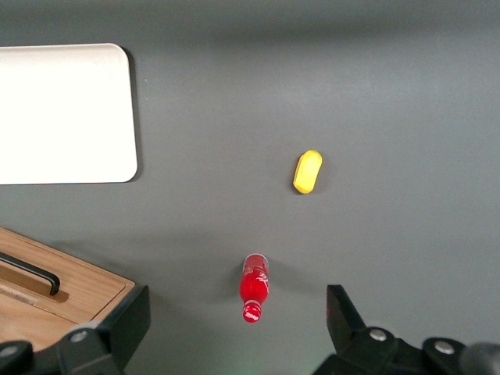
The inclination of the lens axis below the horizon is 81°.
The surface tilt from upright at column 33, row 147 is 90°.
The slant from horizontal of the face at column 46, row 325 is 80°.
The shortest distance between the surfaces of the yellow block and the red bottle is 6 inches.
